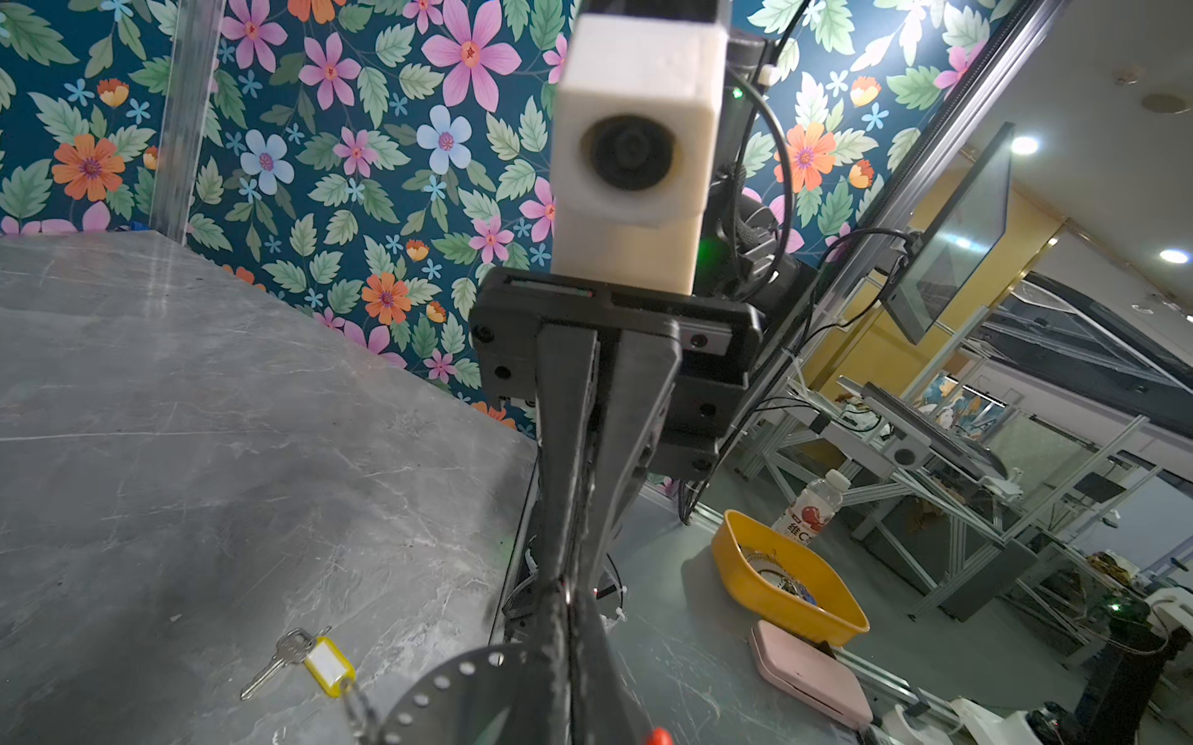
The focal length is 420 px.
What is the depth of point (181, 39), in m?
0.61
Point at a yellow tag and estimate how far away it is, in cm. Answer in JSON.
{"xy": [332, 667], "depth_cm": 32.3}
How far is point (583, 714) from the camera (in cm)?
6.1
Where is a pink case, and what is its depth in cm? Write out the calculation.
Pixel: (813, 677)
Opposite edges: (750, 643), (871, 709)
Apparent span = √((871 - 750)² + (709 - 643)²) = 138 px
Real span ≈ 17.4 cm
Depth = focal length × real span / apparent span = 420 × 17.4 / 138 = 53.0 cm
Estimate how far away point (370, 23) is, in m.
0.61
